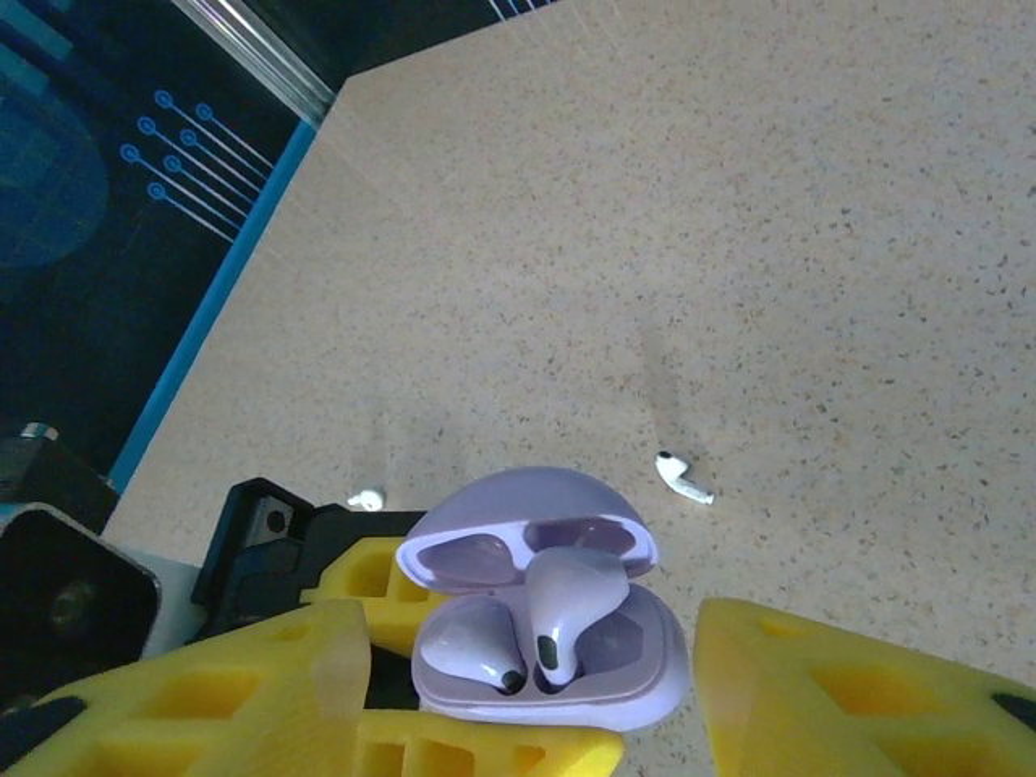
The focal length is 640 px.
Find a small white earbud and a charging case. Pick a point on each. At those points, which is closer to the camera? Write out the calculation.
Small white earbud: at (670, 468), depth ≈ 29.1 cm
Charging case: at (470, 549), depth ≈ 11.6 cm
Comparison: 11.6 < 29.1
Closer: charging case
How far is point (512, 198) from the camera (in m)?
0.468
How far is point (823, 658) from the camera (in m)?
0.070
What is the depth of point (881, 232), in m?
0.294
